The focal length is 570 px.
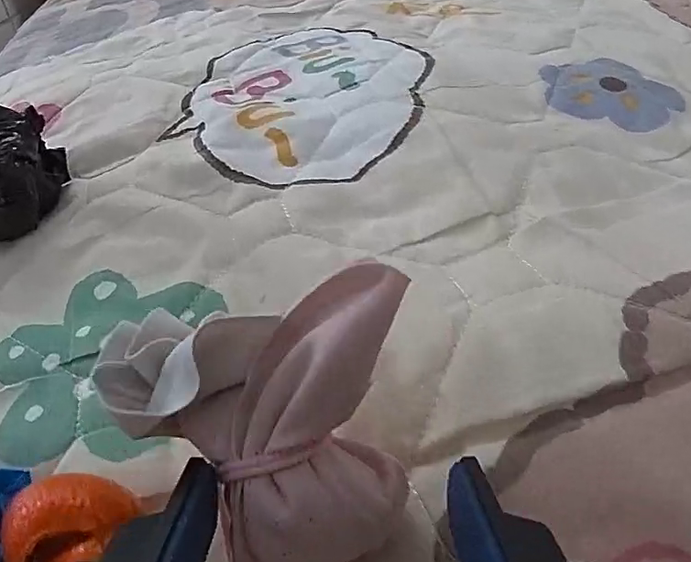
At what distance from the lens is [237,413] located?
0.374ft

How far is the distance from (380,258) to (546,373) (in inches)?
2.82

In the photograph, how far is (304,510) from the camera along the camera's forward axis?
11.1cm

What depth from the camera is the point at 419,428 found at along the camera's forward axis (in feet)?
0.48

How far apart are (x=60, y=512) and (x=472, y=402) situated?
109mm

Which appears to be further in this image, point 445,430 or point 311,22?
point 311,22

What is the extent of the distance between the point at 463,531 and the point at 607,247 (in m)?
0.12

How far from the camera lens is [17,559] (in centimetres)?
10.1

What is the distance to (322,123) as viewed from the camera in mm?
271

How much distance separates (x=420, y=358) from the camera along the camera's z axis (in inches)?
6.42

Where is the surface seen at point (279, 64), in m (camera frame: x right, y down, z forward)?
(-0.041, -0.136, 0.333)

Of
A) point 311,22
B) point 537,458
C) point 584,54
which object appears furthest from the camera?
point 311,22

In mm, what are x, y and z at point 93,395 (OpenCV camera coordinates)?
(-84, 37, 171)

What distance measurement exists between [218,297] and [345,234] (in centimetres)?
5.2

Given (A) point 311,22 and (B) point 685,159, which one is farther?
(A) point 311,22

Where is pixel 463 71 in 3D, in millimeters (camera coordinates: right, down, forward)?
(65, -117, 294)

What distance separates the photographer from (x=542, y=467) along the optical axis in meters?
0.13

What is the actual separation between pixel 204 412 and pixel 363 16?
353mm

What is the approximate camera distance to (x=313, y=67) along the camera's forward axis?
323mm

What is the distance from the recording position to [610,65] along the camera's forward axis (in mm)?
291

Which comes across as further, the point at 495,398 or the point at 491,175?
the point at 491,175

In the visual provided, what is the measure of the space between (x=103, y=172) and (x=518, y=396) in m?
0.23

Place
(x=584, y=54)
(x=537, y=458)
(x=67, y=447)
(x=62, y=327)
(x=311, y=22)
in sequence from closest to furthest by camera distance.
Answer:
(x=537, y=458) < (x=67, y=447) < (x=62, y=327) < (x=584, y=54) < (x=311, y=22)
